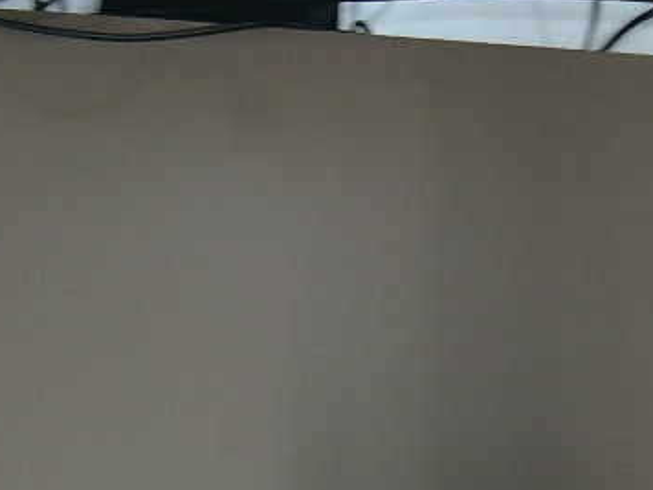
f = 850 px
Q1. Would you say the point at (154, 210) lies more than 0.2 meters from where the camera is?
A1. Yes.

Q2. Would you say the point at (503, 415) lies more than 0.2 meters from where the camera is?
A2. Yes.

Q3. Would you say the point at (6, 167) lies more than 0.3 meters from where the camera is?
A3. Yes.

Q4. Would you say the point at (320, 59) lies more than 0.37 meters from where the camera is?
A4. Yes.

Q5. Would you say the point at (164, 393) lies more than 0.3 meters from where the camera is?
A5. Yes.

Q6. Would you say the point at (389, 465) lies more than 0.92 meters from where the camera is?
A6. No.

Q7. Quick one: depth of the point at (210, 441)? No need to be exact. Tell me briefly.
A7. Around 0.42 meters.

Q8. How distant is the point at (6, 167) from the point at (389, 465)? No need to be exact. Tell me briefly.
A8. About 0.27 meters, straight-line.

